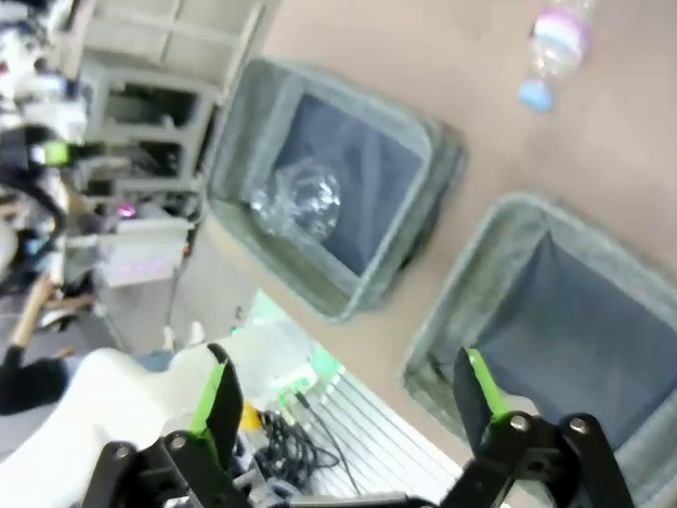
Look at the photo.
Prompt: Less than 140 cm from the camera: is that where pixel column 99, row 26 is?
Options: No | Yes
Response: No

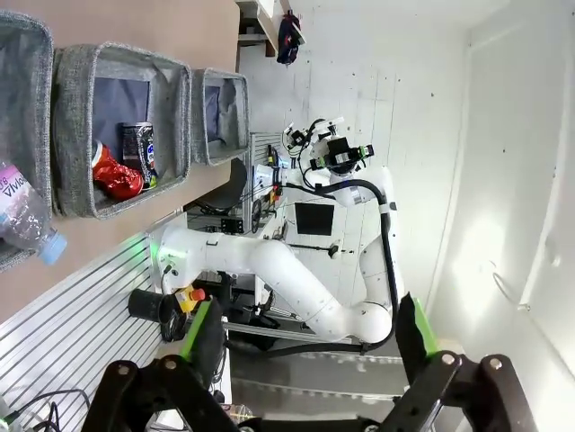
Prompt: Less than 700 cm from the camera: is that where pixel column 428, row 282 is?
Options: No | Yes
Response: Yes

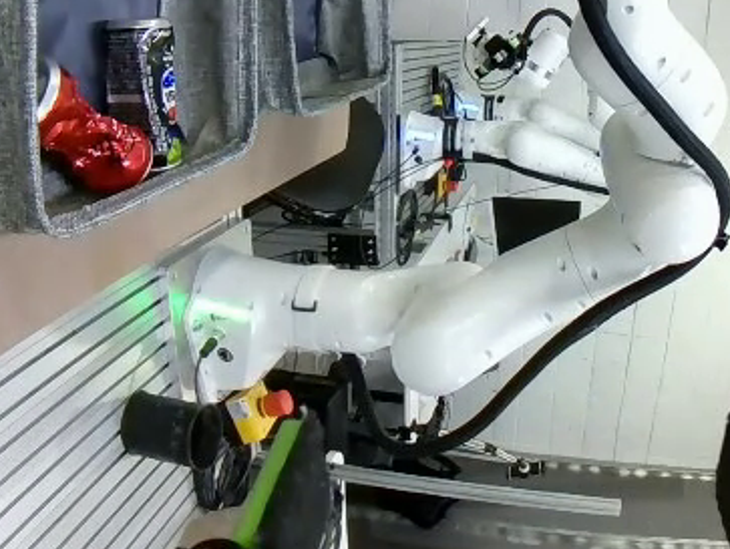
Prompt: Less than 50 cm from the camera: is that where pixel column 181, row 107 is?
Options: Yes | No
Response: No

